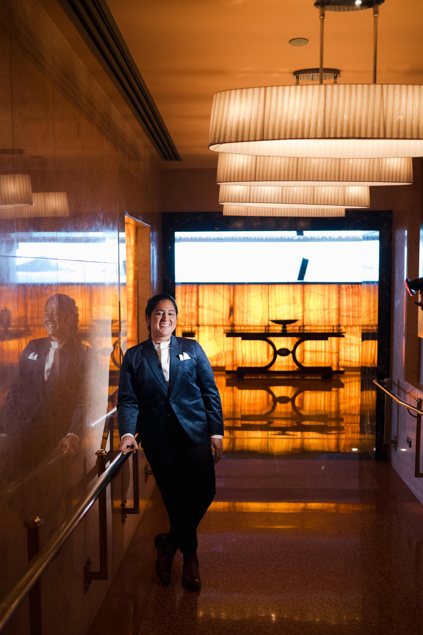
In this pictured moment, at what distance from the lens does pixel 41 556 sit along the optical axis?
1.92 metres

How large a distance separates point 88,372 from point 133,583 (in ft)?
4.52

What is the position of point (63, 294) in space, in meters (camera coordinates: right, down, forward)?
(-0.75, -0.12, 2.84)

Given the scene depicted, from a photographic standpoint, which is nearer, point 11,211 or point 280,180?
point 11,211

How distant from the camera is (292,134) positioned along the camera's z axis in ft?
5.96

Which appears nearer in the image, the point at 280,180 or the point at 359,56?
the point at 280,180

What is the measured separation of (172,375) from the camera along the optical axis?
11.0 ft

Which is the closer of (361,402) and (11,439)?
(11,439)

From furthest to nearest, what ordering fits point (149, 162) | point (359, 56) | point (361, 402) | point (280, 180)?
point (361, 402) > point (149, 162) > point (359, 56) > point (280, 180)

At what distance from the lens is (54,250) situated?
267 centimetres

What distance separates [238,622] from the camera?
3.10 m

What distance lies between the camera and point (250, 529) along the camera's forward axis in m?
4.34

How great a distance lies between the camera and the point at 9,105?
81.9 inches

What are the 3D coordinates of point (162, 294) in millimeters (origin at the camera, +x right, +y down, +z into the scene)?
(-306, -143, 3479)

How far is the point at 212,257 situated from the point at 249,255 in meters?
0.79

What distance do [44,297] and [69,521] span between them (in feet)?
3.16

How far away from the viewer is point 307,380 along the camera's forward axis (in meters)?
11.1

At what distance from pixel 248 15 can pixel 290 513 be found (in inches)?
146

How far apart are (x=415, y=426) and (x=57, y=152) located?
407cm

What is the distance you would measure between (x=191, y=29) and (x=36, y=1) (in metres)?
0.77

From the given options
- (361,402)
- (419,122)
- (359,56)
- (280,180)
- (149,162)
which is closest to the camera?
(419,122)

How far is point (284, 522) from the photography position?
446 centimetres

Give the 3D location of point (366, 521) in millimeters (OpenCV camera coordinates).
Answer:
(1245, 1639, 4492)
